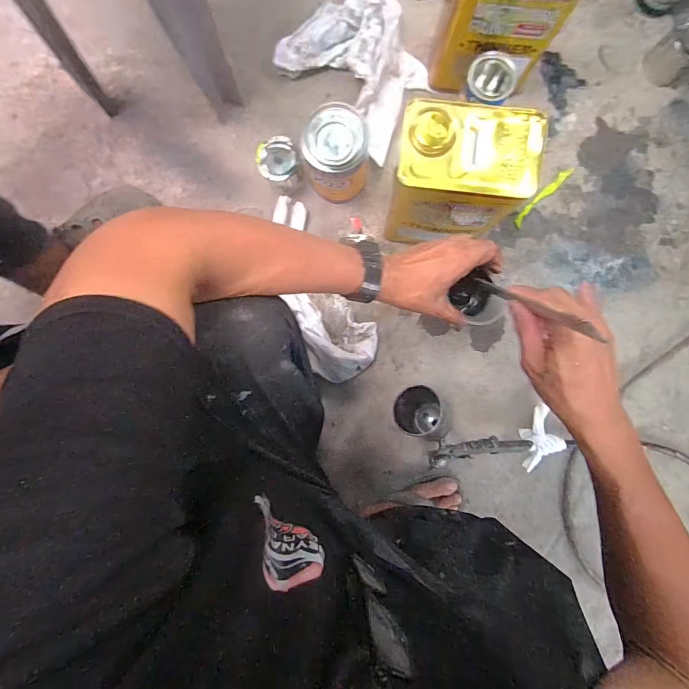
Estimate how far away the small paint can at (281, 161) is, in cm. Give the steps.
Edge pixels: (279, 135), (279, 192)
Real size across the view ≈ 10.2 cm
Apparent size = 192 - 135 = 57 px
Focal length ≈ 370 px
Distance = focal length × real size / apparent size = 370 × 10.2 / 57 = 66.2 cm
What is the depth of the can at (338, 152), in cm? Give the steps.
Edge pixels: (334, 102), (334, 203)
Real size across the view ≈ 17.1 cm
Apparent size = 203 - 102 = 101 px
Distance = focal length × real size / apparent size = 370 × 17.1 / 101 = 62.6 cm
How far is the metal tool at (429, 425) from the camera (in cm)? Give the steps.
Edge pixels: (394, 420), (567, 448)
Real size across the view ≈ 30.9 cm
Apparent size = √((567 - 394)² + (448 - 420)²) = 175 px
Distance = focal length × real size / apparent size = 370 × 30.9 / 175 = 65.3 cm
